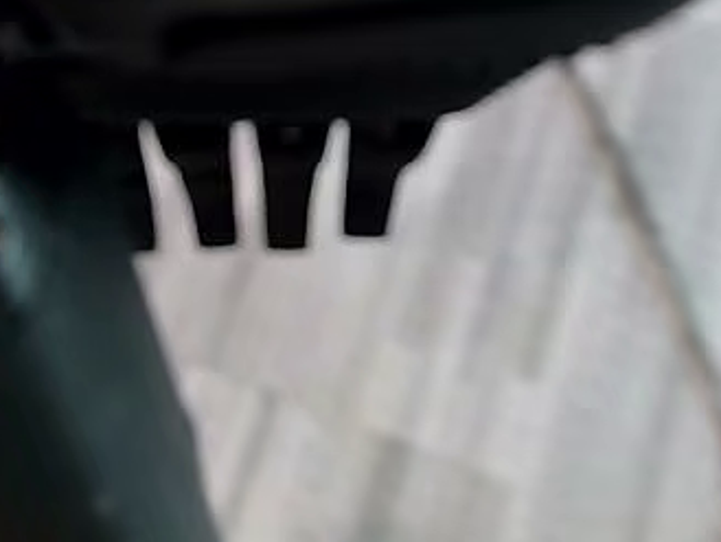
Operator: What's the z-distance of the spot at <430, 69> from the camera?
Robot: 6.6 centimeters.
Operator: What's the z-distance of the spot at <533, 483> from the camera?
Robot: 58.7 centimeters.
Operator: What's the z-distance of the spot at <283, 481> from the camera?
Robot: 61.1 centimeters.
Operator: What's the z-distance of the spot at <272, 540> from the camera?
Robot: 59.8 centimeters.
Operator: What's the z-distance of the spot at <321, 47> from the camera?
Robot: 6.0 centimeters.
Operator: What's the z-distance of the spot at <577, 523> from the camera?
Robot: 57.5 centimeters.
